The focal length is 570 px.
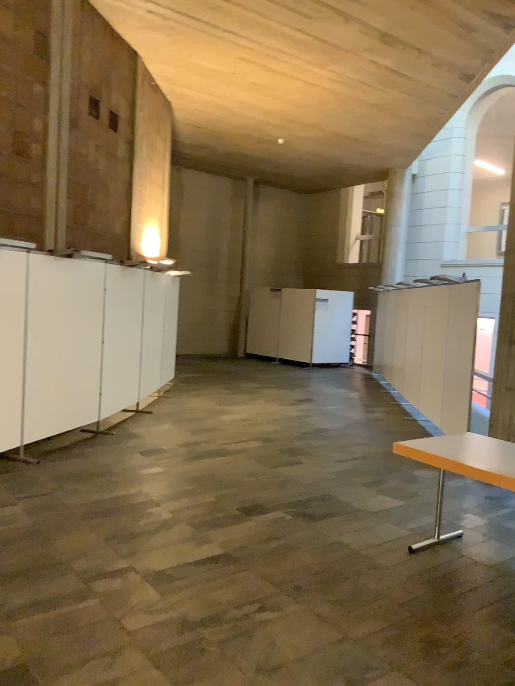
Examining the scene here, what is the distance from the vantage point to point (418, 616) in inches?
118

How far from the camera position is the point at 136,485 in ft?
15.5

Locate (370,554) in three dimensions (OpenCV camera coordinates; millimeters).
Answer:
(737, 1422, 3688)

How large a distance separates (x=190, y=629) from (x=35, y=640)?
713 mm

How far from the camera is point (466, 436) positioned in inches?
162

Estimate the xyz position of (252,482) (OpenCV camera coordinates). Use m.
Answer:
(-0.04, 1.27, 4.93)

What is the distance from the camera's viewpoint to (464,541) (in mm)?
4000

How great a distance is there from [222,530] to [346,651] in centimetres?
142

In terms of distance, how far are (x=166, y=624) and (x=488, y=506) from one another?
9.76 ft

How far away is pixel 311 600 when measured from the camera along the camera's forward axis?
10.2 feet

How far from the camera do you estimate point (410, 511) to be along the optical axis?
175 inches

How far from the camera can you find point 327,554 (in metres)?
3.65

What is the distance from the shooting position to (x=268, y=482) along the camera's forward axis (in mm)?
4949

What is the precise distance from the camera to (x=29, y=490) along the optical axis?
14.6 ft

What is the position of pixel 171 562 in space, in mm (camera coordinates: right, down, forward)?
(-512, 1374, 3436)
